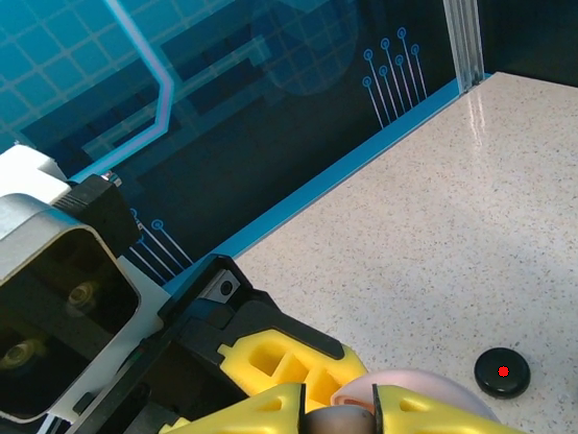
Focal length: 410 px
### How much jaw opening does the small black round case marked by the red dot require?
approx. 4.8cm

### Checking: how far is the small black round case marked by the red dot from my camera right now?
approx. 37.2cm

